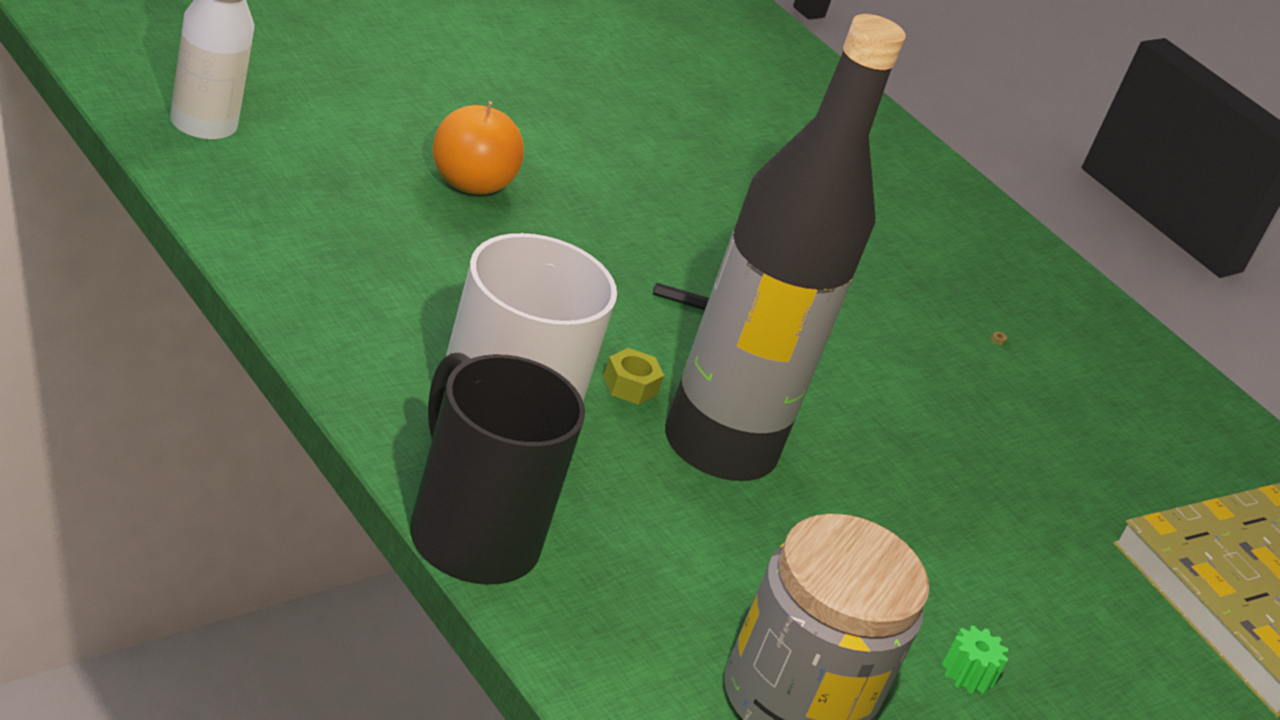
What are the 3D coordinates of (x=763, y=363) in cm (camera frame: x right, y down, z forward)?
(7.3, 0.2, 114.4)

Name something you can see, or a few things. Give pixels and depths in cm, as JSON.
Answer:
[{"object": "nut", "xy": [633, 376], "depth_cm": 122.8}, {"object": "gear", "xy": [975, 659], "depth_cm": 109.3}]

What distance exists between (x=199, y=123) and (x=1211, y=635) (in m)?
0.752

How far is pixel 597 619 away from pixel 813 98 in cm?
69.6

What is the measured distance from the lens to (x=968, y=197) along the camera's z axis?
1572 millimetres

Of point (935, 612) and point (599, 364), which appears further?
point (599, 364)

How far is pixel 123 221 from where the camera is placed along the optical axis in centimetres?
162.7

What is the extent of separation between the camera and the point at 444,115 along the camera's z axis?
1.454 meters

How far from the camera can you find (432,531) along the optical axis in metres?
1.059

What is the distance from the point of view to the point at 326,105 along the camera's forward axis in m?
1.421

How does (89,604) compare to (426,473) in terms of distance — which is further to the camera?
(89,604)

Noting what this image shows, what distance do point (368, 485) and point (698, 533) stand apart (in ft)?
0.650

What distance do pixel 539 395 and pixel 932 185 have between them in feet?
1.964

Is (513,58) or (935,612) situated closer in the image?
(935,612)

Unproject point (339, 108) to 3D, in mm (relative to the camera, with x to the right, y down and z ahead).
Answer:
(-221, -185, 1422)

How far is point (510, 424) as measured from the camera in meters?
1.093

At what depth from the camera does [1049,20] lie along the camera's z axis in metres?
3.916

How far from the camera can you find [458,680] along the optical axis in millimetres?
2070
